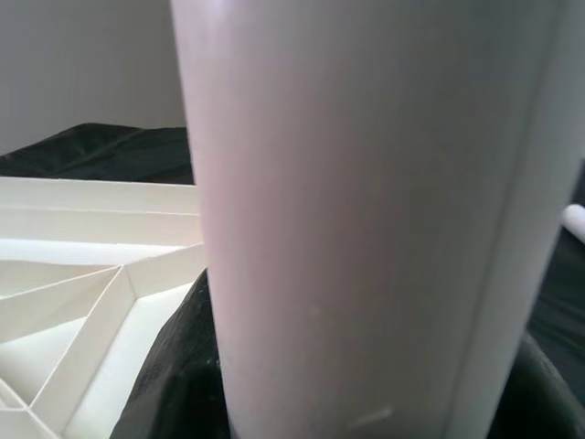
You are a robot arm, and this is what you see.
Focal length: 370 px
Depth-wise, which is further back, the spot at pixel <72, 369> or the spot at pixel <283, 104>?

spot at pixel <72, 369>

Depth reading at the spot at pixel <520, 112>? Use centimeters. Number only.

4.3

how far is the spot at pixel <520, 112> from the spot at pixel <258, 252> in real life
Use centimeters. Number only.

3.7

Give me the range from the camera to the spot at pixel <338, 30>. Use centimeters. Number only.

3.9

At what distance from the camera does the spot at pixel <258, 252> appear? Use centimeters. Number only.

5.1

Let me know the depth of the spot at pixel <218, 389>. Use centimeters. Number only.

6.2

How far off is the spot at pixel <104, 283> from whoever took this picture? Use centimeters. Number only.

25.6

